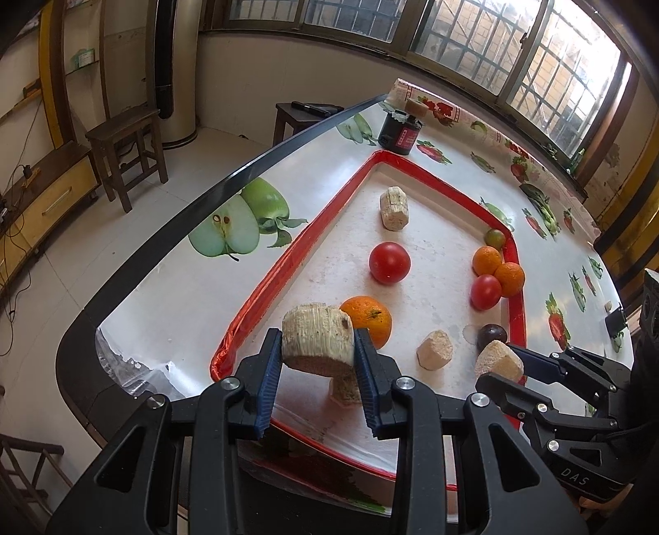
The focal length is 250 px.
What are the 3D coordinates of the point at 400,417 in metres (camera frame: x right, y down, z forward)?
(0.026, 0.046, 0.067)

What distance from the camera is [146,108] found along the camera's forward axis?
95.2 centimetres

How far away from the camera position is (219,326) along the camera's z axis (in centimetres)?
14.6

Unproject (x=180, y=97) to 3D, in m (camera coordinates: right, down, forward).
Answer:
(-0.918, -1.165, 1.238)

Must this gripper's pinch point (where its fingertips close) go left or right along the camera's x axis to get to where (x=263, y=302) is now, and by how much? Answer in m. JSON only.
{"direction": "left", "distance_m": 0.030}

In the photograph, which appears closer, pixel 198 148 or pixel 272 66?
pixel 272 66

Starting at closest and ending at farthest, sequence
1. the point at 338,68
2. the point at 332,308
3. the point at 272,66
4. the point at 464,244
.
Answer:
the point at 332,308
the point at 464,244
the point at 338,68
the point at 272,66

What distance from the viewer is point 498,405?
108 millimetres

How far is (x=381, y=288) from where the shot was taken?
19.2 cm

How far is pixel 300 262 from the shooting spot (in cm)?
17.5

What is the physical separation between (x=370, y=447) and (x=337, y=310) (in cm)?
9.2

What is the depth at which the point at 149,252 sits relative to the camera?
166mm

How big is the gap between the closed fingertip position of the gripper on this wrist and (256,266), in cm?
7.4

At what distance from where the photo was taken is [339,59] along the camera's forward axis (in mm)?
1047

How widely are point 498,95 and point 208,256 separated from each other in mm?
1593

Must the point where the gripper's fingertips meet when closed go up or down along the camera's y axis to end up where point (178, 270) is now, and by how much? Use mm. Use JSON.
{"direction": "up", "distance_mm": 34}

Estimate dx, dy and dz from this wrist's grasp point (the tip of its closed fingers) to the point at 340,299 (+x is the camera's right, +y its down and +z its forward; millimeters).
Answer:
(17, -14, 48)

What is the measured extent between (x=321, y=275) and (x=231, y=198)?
92mm

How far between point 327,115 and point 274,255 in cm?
112.0

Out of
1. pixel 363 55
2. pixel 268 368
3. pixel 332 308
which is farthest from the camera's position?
pixel 363 55

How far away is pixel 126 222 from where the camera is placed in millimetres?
1050

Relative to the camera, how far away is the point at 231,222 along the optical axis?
0.18m

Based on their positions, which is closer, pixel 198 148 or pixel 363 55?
pixel 363 55

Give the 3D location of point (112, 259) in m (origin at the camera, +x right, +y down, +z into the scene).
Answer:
(-0.968, -0.048, 0.916)

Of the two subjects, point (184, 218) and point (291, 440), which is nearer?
point (291, 440)

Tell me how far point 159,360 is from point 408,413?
0.433 feet
